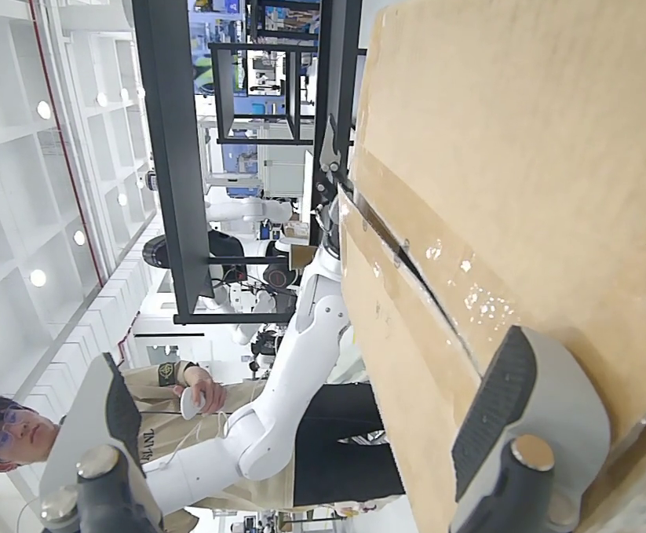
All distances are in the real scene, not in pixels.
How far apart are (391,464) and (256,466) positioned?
0.420 m

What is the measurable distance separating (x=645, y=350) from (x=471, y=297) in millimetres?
69

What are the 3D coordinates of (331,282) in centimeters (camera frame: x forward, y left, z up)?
(50.5, -1.0, -2.8)

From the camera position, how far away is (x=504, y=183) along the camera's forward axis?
0.131 meters

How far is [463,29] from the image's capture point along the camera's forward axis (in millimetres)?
159

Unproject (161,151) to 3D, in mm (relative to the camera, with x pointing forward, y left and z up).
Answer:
(684, 285, 196)

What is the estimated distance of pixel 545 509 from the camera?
0.062 meters

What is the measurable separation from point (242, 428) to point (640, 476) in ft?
2.008

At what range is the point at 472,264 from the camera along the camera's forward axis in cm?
14.6

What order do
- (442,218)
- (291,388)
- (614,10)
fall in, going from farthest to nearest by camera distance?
(291,388), (442,218), (614,10)

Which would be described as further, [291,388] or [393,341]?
[291,388]

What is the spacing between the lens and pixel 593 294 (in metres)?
0.092

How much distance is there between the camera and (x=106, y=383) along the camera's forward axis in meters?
0.096

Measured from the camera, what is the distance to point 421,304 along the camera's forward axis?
7.28 inches

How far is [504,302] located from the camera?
0.125m

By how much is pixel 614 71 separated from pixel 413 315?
0.131m

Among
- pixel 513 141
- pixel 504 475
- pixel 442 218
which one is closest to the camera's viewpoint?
pixel 504 475

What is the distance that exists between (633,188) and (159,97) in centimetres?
72.1

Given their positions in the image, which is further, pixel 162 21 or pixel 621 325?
pixel 162 21

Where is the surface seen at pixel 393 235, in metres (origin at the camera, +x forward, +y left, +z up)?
(0.225, -0.041, 0.016)

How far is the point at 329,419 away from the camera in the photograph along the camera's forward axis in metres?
0.893

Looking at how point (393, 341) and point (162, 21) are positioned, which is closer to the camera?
point (393, 341)

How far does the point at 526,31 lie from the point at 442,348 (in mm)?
119
